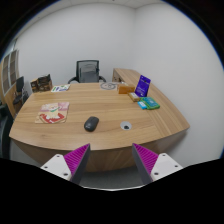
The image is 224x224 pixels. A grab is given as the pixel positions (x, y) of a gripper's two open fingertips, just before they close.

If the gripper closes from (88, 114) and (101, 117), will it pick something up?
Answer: No

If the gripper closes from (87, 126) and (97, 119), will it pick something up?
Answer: No

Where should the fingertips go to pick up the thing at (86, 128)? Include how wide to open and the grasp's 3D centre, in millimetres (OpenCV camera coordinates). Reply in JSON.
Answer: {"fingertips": [[84, 121], [98, 126]], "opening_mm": 89, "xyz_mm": [-116, 71, 481]}

